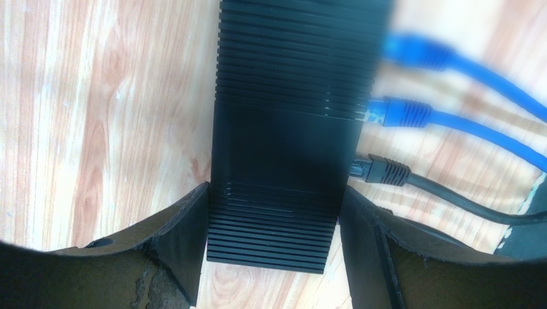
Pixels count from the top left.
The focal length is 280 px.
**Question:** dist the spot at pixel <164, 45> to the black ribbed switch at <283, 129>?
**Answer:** It's about 8.4cm.

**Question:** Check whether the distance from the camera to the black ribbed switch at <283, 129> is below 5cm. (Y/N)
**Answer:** N

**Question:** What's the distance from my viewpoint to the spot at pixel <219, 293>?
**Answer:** Maybe 19.2cm.

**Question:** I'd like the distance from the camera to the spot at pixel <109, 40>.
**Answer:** Roughly 14.7cm from the viewpoint.

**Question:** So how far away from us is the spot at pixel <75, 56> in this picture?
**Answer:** Its depth is about 14.9cm.

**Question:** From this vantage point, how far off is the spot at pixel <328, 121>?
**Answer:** 11.9cm.

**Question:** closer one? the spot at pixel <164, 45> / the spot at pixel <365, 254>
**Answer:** The spot at pixel <365, 254> is closest.

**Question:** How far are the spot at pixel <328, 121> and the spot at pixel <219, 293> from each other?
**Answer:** Around 14.6cm.

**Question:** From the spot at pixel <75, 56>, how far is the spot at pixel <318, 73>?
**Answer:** That's roughly 13.2cm.

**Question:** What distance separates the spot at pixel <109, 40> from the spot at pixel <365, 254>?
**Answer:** Around 16.3cm.

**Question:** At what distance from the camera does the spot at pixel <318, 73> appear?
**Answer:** It's 11.2cm away.

